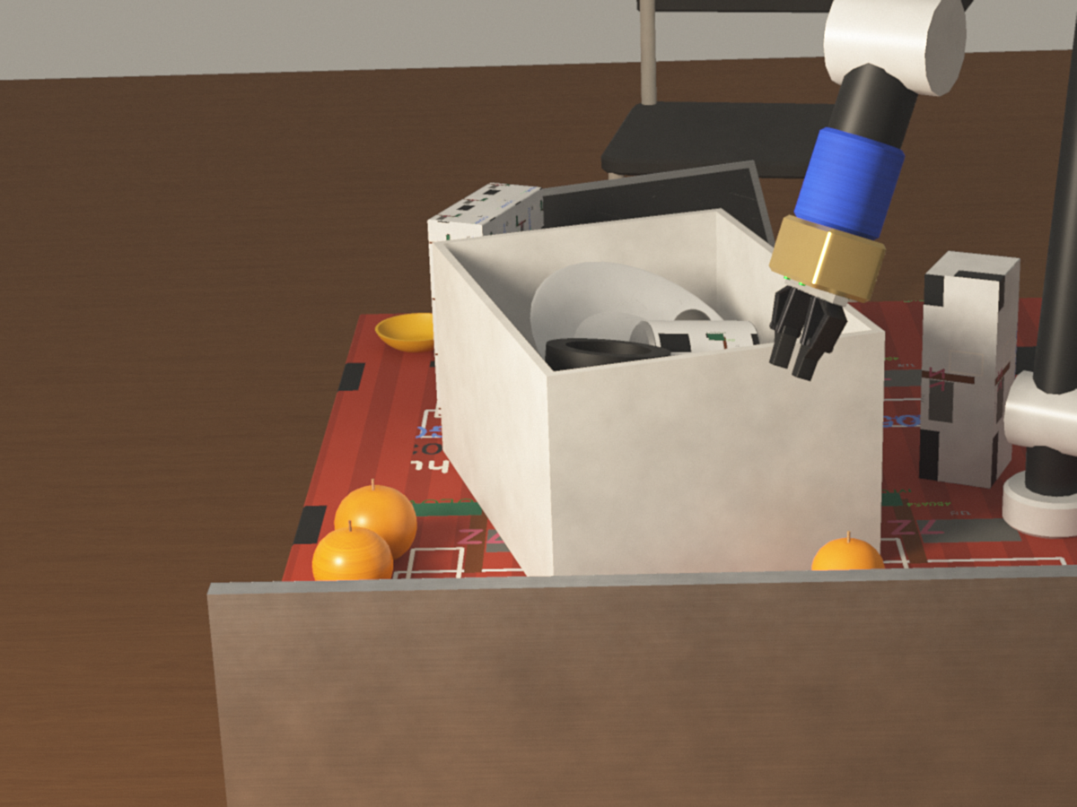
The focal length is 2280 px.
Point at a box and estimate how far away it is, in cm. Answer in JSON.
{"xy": [967, 367], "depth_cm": 213.6}
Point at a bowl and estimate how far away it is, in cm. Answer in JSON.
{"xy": [408, 332], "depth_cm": 262.5}
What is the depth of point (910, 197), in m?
5.259
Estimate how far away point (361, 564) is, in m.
1.949
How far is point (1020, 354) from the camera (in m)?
2.508
